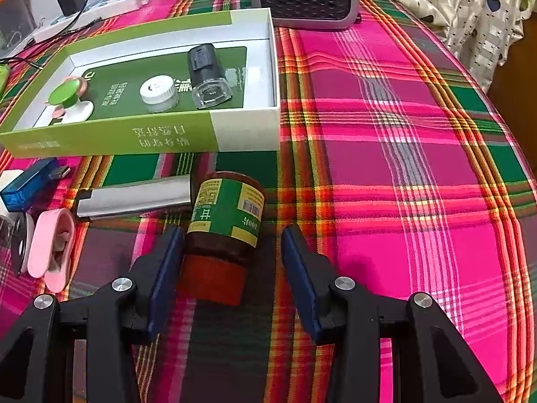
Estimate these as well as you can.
[request] To list the brown pill bottle at pixel x=223, y=234 after the green-rimmed box lid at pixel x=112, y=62 when naming things across the image from one edge to the other, which edge, left or right, do you begin at? Answer in JSON.
[reply] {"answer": "left"}
[request] If the brown pill bottle at pixel x=223, y=234 were slid straight toward the green-rimmed box lid, would it move left or right across the image? Answer in JSON.
[reply] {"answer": "left"}
[request] Advising a photographer using on-camera flash on two matching objects: which risks being underexposed, the green-rimmed box lid or the brown pill bottle at pixel x=223, y=234? Answer in JSON.
[reply] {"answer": "the green-rimmed box lid"}
[request] In a depth visualization where nearer surfaces are drawn brighter, which would appear brighter, the green-rimmed box lid or the brown pill bottle at pixel x=223, y=234? Answer in JSON.
[reply] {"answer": "the brown pill bottle"}
